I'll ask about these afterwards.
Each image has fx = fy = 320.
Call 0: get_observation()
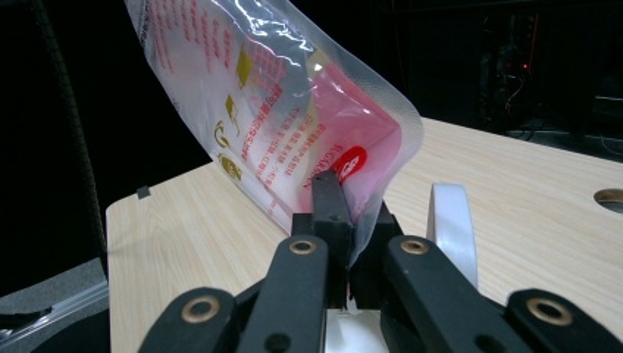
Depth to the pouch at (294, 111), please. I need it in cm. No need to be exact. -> Depth: 12 cm.
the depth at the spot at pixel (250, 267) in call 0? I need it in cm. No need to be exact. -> It's about 37 cm away.
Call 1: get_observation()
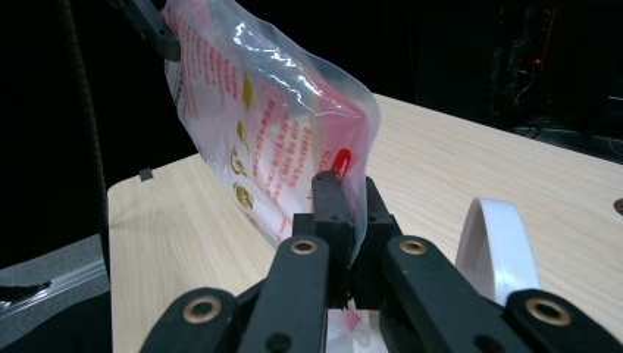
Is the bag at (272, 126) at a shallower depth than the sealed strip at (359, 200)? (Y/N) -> N
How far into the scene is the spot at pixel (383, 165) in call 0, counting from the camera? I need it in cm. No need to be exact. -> The depth is 9 cm.
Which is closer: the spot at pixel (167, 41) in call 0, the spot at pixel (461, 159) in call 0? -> The spot at pixel (167, 41) in call 0 is the nearer one.
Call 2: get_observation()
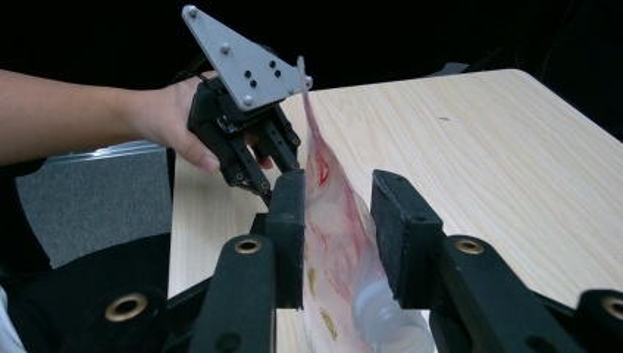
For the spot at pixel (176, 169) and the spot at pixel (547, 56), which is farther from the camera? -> I think the spot at pixel (547, 56).
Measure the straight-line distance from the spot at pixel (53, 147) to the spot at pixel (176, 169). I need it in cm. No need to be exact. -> roughly 12 cm
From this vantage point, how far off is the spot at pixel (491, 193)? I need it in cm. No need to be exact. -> Around 38 cm.
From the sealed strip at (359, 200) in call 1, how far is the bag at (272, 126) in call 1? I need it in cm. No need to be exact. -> It comes to 6 cm.
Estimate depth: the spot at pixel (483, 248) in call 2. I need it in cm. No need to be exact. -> It's 7 cm away.
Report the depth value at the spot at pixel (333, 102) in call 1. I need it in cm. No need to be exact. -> 10 cm from the camera.
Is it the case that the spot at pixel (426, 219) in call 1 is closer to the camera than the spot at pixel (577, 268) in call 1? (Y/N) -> N
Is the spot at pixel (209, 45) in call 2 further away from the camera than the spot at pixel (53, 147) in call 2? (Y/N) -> N
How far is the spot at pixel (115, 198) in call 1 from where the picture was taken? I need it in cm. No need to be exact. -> The depth is 53 cm.
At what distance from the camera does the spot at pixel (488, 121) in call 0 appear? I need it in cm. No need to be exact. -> 168 cm or so.
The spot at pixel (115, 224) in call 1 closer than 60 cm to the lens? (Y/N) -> Y
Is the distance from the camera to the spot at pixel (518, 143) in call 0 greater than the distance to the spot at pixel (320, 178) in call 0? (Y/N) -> Y
